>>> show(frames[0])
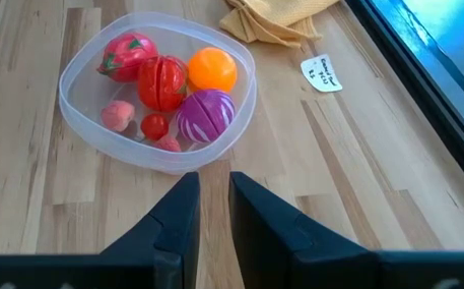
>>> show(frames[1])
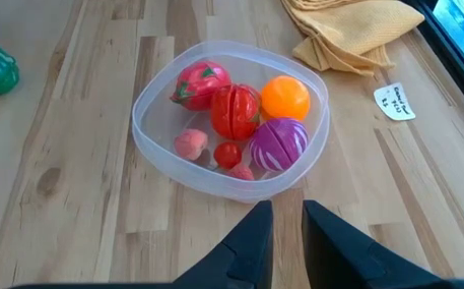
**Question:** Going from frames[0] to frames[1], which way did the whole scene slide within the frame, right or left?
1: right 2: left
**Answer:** 1: right

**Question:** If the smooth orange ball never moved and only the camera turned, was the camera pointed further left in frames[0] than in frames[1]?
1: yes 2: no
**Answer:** 2: no

